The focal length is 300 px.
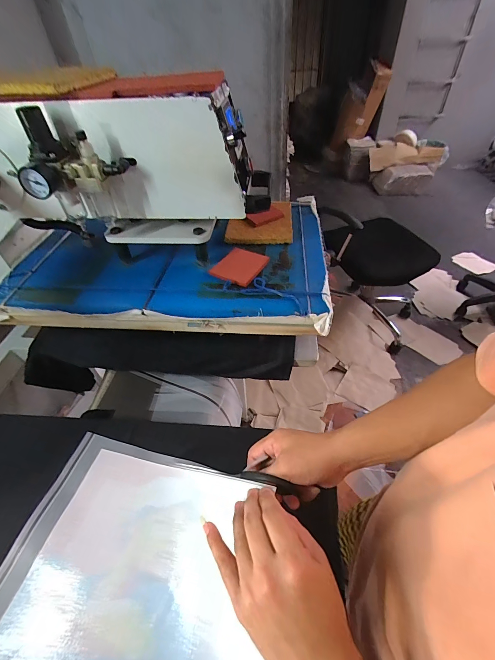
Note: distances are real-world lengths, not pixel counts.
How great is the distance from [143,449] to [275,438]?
208 mm

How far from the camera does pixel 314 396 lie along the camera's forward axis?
147.5 centimetres

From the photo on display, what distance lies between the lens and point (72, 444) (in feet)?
1.491

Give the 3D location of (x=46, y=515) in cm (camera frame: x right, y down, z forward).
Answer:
(-26.2, 24.2, 38.6)

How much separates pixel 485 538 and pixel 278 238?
20.68 inches

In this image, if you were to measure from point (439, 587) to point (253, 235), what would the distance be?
0.567 metres

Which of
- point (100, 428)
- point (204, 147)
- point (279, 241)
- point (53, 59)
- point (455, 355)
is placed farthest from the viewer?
point (455, 355)

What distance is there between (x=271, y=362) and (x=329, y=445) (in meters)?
0.262

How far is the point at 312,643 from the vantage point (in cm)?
21.3

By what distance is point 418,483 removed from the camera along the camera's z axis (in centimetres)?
30.8

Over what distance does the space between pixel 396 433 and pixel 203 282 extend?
0.364 metres

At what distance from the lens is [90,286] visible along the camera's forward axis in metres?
0.523

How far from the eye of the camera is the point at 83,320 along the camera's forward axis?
19.89 inches

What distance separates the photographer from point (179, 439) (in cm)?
44.9

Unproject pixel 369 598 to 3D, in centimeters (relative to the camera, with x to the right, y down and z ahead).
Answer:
(14.4, 31.7, 34.9)

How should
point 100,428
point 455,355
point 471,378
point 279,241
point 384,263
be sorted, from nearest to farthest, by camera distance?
1. point 471,378
2. point 100,428
3. point 279,241
4. point 384,263
5. point 455,355

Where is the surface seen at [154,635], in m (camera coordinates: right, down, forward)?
(-0.096, 0.315, 0.305)

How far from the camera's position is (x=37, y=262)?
1.909ft

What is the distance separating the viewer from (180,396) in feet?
1.972

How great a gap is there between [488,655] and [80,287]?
0.625 m

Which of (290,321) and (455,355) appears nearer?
(290,321)

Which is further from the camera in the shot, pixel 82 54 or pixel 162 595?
pixel 82 54

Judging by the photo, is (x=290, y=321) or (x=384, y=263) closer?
(x=290, y=321)
